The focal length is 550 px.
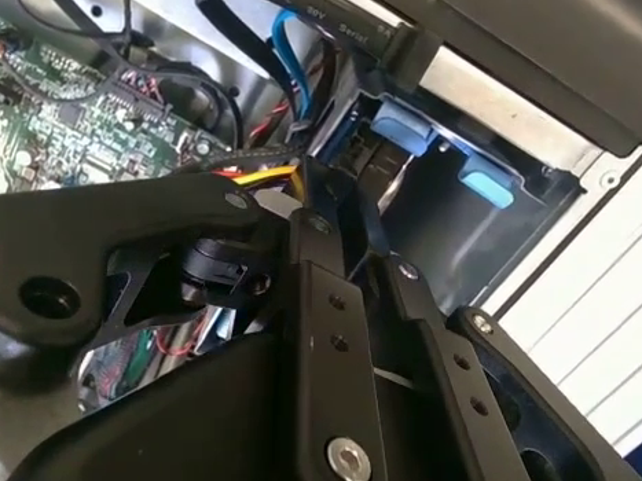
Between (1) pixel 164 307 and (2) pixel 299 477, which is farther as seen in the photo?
(1) pixel 164 307

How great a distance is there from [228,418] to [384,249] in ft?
0.231

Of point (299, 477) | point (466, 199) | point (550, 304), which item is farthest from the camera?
point (550, 304)

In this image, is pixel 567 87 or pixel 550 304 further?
pixel 550 304

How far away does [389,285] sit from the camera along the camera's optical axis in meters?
0.117

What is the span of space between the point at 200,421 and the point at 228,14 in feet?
0.445

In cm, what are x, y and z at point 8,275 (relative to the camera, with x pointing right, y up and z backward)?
(-3.9, -0.4, -6.7)

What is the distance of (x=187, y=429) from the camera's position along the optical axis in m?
0.066

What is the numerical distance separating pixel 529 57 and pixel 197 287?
9.6cm

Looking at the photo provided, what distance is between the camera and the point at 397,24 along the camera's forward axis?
0.423 ft

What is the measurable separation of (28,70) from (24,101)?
0.056 ft

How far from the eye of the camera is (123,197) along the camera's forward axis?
0.302 ft

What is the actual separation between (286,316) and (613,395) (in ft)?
1.336

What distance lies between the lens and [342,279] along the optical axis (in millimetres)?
100

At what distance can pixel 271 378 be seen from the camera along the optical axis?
0.263 ft

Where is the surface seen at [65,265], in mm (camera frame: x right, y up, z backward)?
(-35, -3, -73)

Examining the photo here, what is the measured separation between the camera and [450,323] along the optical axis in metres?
0.118

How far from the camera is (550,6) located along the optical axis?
12.7cm

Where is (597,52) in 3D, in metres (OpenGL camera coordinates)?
(0.067, 0.046, -0.131)

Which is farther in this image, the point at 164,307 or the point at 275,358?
the point at 164,307

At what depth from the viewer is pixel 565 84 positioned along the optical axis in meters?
0.134

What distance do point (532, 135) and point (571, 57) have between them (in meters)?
0.021

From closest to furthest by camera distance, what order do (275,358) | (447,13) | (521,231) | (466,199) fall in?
(275,358) < (447,13) < (521,231) < (466,199)
